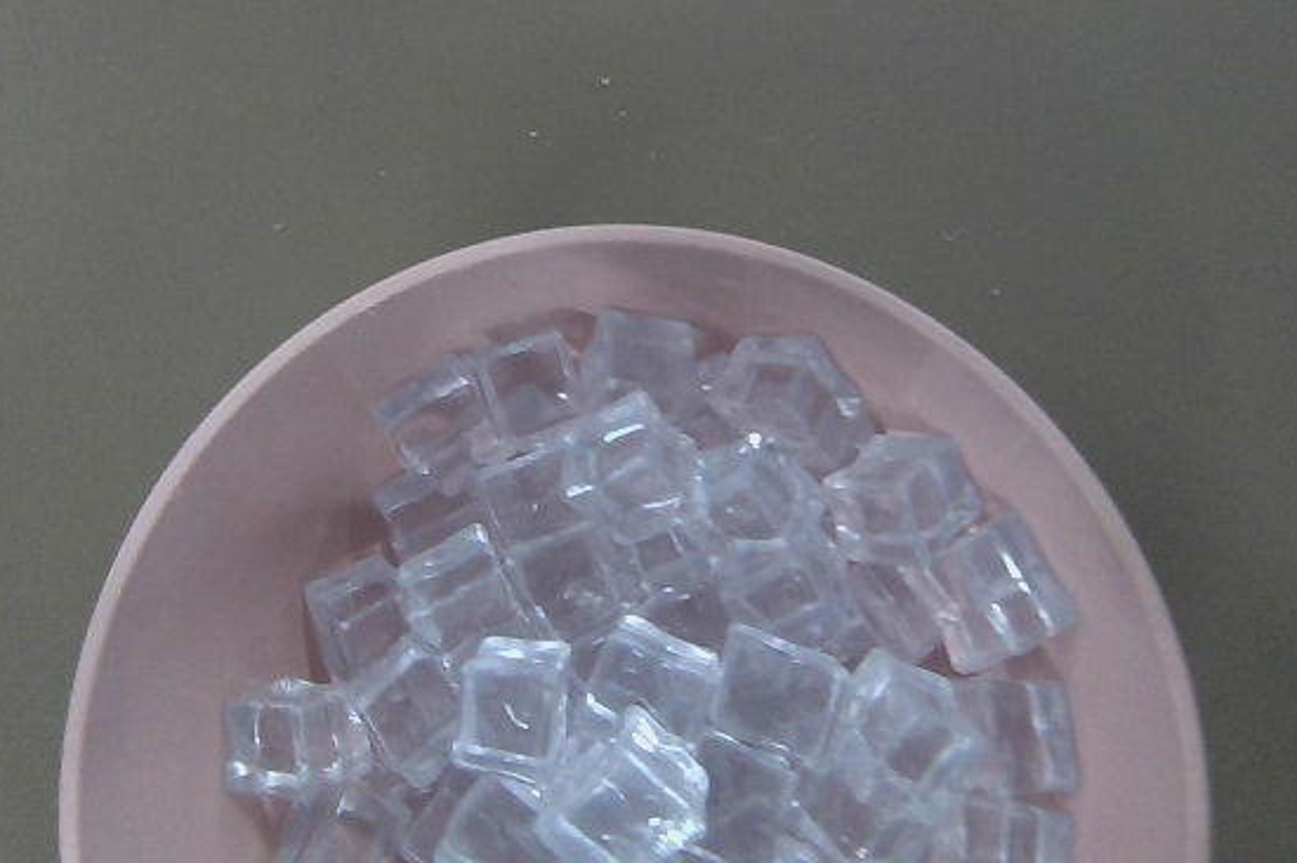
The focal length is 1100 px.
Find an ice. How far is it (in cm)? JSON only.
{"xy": [293, 734], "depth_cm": 24.1}
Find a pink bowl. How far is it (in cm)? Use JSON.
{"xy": [251, 510], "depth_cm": 22.7}
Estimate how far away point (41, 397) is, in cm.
29.8
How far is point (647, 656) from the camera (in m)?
0.226
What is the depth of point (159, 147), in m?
0.306
